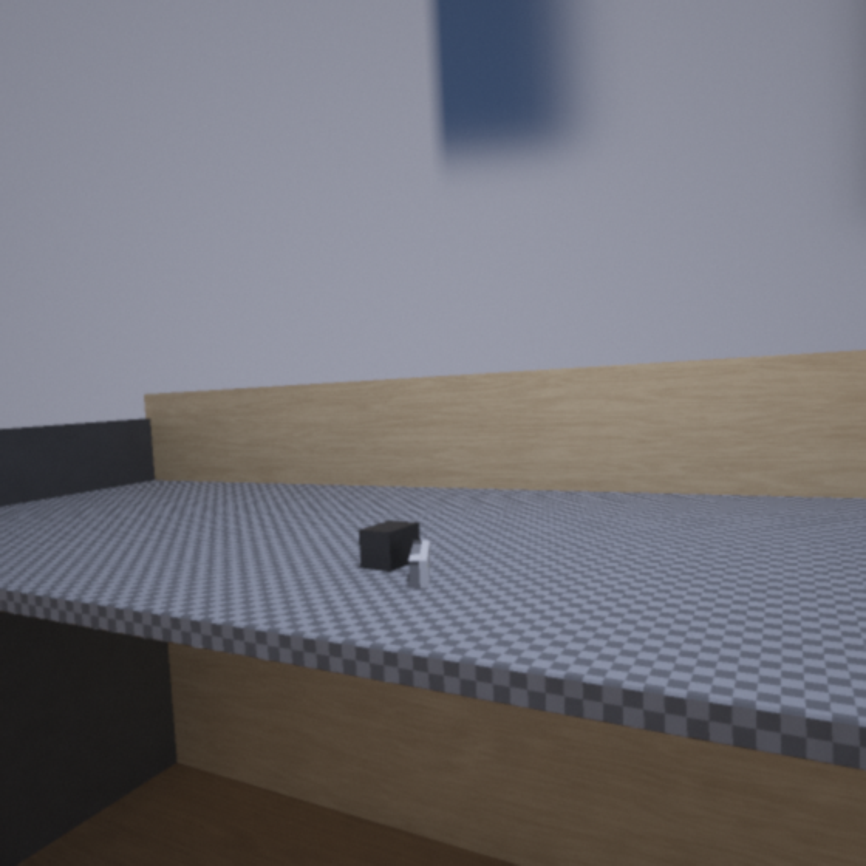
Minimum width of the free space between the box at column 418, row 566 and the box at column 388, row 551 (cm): 0.9
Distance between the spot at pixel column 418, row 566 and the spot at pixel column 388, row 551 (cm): 7.8
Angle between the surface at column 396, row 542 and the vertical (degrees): 0
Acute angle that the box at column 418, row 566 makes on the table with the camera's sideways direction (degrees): 89
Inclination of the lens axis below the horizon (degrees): 4
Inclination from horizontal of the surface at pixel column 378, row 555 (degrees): 90
